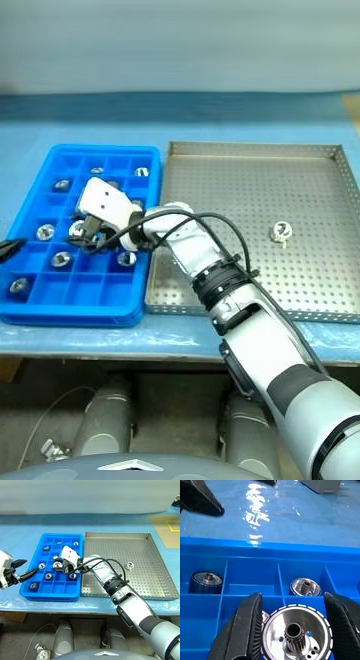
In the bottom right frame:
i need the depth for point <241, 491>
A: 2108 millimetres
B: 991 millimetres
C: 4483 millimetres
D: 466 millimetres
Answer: D
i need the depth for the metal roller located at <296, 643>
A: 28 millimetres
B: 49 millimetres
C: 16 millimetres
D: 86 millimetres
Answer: D
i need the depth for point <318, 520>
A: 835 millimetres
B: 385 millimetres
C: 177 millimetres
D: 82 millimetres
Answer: B
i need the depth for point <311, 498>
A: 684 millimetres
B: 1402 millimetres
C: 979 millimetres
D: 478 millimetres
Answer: D
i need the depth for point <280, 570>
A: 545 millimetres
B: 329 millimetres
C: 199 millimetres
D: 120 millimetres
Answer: C
